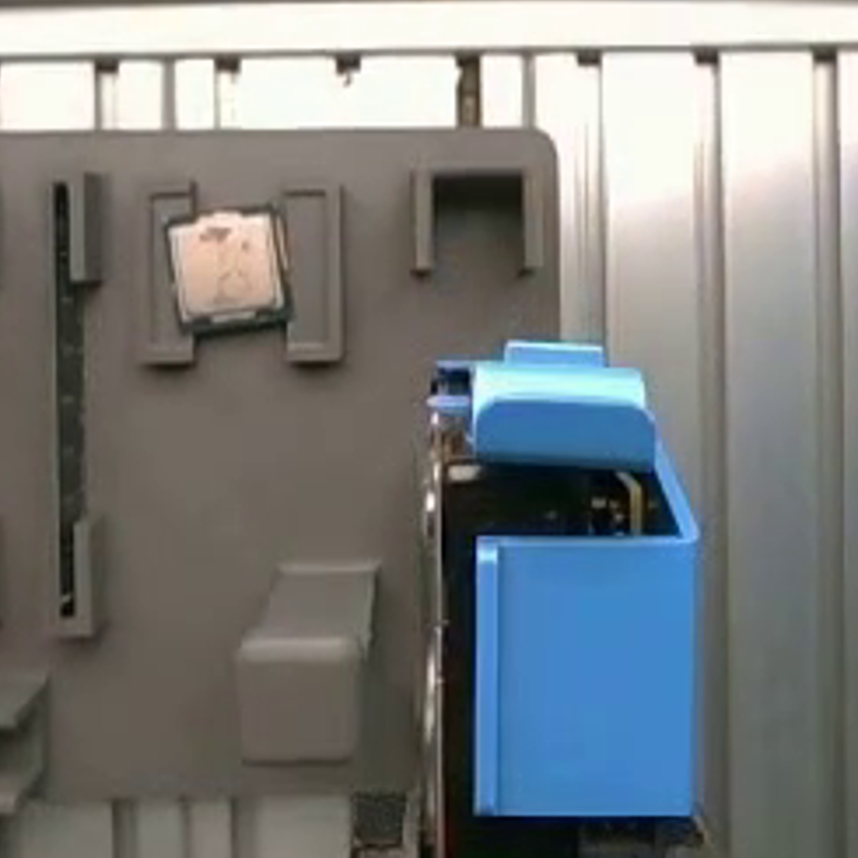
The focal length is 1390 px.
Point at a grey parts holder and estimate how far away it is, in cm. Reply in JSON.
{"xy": [173, 513], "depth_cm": 45.2}
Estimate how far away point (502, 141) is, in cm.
45.1
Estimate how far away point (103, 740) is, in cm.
45.3
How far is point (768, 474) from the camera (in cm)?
46.6
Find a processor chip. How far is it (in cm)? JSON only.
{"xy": [229, 257], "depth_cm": 44.0}
